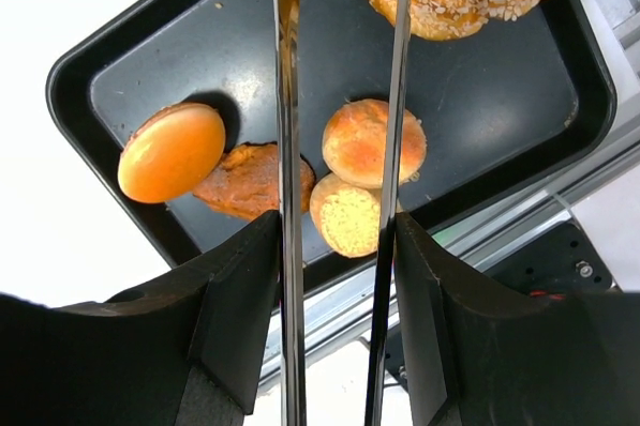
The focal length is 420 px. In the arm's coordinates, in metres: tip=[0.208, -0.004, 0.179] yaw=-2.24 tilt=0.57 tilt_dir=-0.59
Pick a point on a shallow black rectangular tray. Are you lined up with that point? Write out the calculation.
Shallow black rectangular tray: pixel (512, 101)
Where the gripper would land: (354, 140)
Offset right in the picture ≈ 0.113 m
Offset up in the picture ≈ 0.019 m
Picture right, in the arm's axes = (cos(yaw), sin(yaw)) = (cos(-2.24), sin(-2.24)) = (-0.620, -0.784)
Picture up, in the arm's axes = (-sin(yaw), cos(yaw)) = (0.784, -0.620)
Move = offset right × picture right + offset up × picture up = 0.113 × (-0.620, -0.784) + 0.019 × (0.784, -0.620) = (-0.055, -0.100) m
Target = tip + move = (0.208, -0.004) + (-0.055, -0.100) = (0.153, -0.104) m
Length of the move = √((-0.055)² + (-0.100)²) = 0.114 m
Lined up (within 0.02 m)? 0.114 ≥ 0.02, so no
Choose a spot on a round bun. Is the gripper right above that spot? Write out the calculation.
Round bun: pixel (175, 149)
Where the gripper would land: (354, 140)
Offset right in the picture ≈ -0.116 m
Offset up in the picture ≈ -0.008 m
Picture right, in the arm's axes = (cos(yaw), sin(yaw)) = (cos(-2.24), sin(-2.24)) = (-0.620, -0.784)
Picture up, in the arm's axes = (-sin(yaw), cos(yaw)) = (0.784, -0.620)
Move = offset right × picture right + offset up × picture up = -0.116 × (-0.620, -0.784) + (-0.008) × (0.784, -0.620) = (0.066, 0.096) m
Target = tip + move = (0.208, -0.004) + (0.066, 0.096) = (0.274, 0.092) m
Length of the move = √(0.066² + 0.096²) = 0.116 m
Lined up (within 0.02 m)? 0.116 ≥ 0.02, so no
